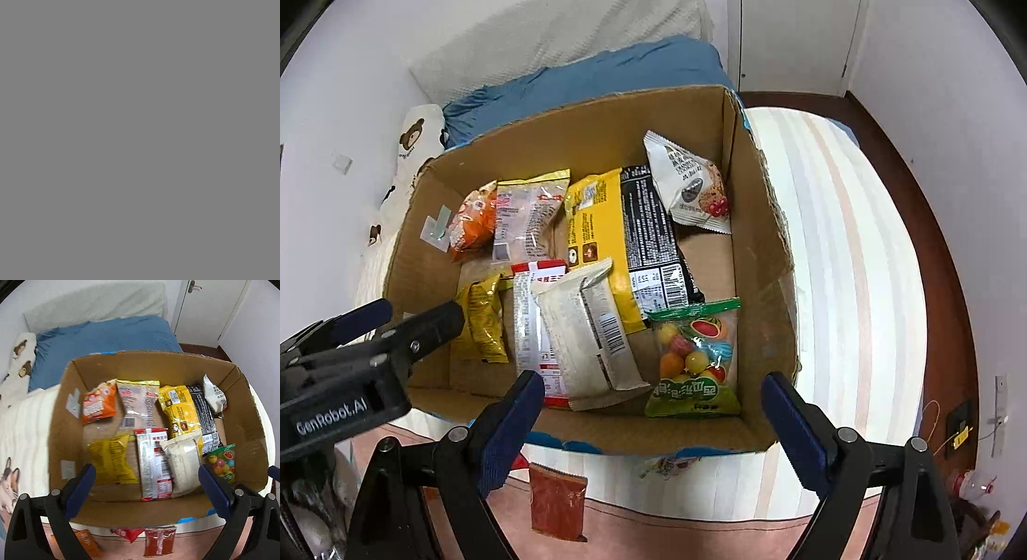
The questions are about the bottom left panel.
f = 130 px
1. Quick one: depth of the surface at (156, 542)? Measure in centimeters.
It's about 17.9 centimeters away.
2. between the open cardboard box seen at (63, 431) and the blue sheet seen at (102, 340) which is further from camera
It would be the blue sheet.
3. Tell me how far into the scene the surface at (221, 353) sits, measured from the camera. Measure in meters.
Depth: 1.766 meters.
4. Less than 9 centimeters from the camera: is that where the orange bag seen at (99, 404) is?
no
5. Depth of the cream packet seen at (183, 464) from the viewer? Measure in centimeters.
It's about 18.8 centimeters away.
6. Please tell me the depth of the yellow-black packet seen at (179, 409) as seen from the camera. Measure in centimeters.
The yellow-black packet seen at (179, 409) sits about 23.4 centimeters away.
